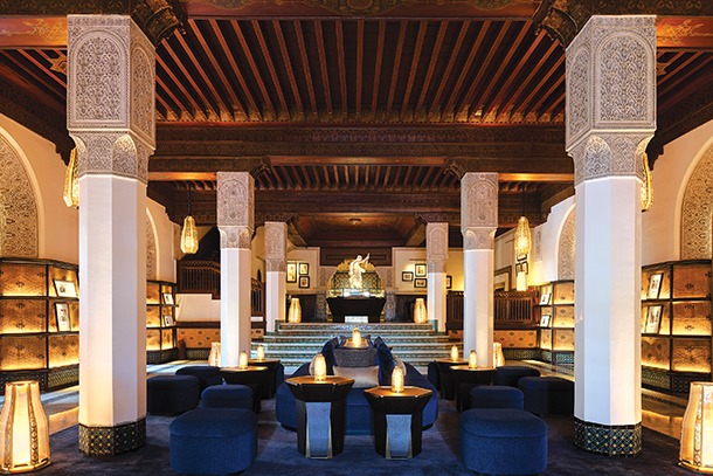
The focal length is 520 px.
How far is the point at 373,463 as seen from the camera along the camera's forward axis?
436 cm

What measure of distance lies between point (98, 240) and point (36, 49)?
2765mm

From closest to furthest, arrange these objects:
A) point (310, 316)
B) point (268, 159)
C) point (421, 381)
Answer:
point (421, 381) → point (268, 159) → point (310, 316)

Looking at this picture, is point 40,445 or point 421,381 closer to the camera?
point 40,445

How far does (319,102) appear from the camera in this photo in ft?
26.7

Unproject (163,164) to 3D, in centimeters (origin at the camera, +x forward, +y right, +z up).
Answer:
(916, -340, 130)

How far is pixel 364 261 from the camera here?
57.3 ft

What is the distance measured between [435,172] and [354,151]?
3215 millimetres

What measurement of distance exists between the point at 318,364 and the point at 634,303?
9.13 ft

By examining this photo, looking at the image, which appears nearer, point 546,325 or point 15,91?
point 15,91

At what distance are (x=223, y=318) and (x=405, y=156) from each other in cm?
410

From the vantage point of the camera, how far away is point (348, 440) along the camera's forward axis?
5152mm

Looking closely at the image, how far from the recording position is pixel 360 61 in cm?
641

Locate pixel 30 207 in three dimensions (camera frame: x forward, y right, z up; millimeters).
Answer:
(7879, -4930, 460)

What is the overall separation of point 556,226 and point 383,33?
27.7 feet

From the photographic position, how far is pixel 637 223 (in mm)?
4465

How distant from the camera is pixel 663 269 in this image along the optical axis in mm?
8148

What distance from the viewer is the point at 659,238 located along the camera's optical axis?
8328mm

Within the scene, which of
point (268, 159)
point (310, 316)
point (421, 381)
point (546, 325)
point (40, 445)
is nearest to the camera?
point (40, 445)

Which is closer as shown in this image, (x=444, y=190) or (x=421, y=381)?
(x=421, y=381)

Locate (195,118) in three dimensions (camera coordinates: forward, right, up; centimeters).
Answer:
(853, -264, 195)

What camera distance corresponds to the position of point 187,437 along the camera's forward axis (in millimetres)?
3957

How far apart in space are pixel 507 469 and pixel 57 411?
18.0 feet
